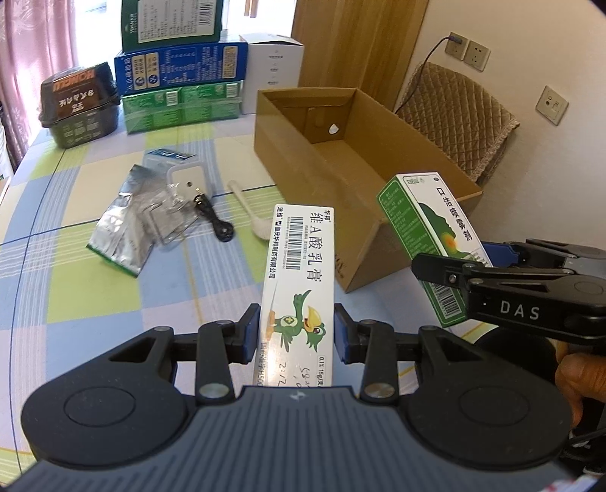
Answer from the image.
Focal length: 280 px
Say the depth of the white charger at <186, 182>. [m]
Around 0.381 metres
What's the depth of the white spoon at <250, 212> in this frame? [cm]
Around 40.4 centimetres
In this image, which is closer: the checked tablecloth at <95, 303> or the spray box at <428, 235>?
The spray box
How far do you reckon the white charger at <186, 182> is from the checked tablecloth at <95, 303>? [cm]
Around 21.2 centimetres
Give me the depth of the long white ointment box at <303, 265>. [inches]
Around 5.9 inches
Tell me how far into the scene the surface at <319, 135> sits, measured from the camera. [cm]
Around 54.4 centimetres
